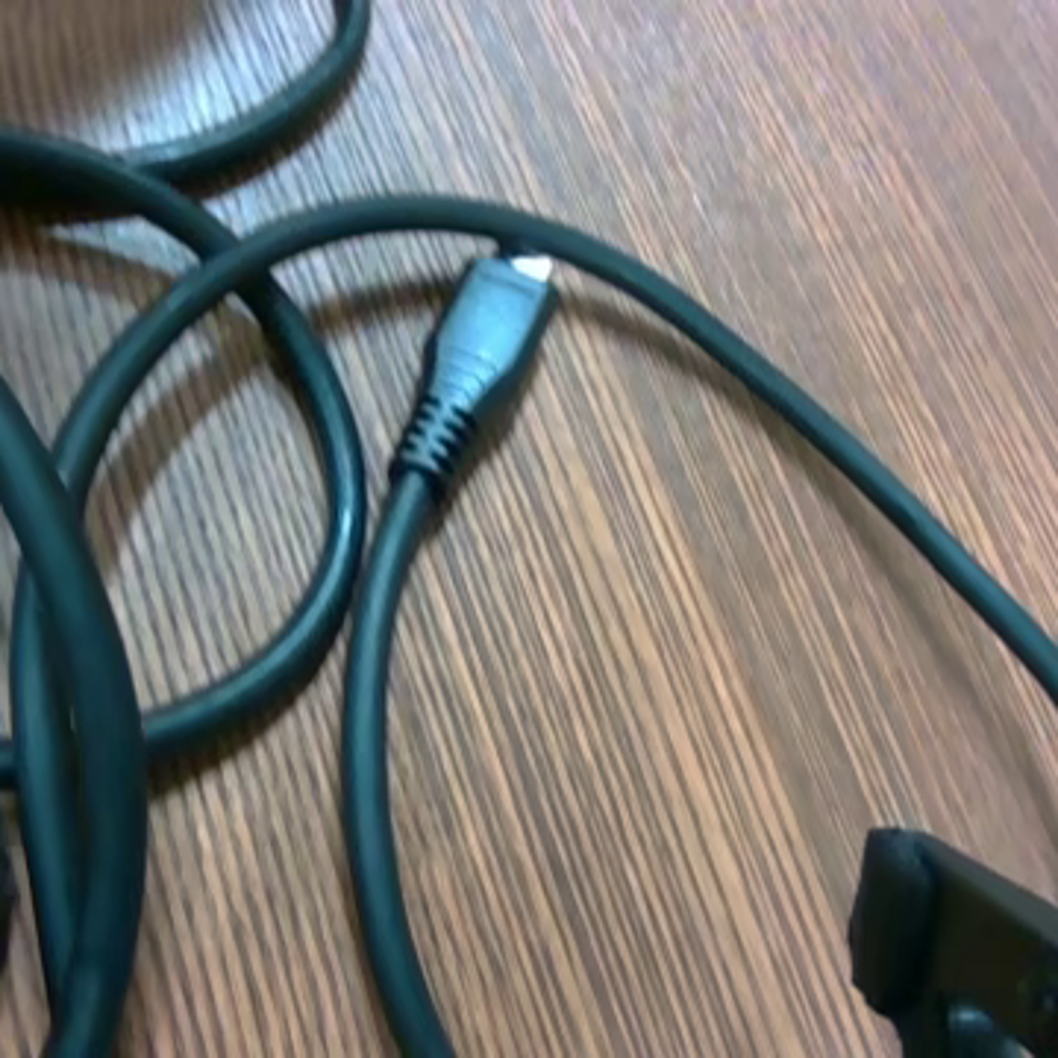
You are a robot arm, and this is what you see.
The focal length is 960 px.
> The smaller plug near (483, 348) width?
approx. 1.5 cm
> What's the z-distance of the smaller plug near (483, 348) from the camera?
approx. 13.5 cm
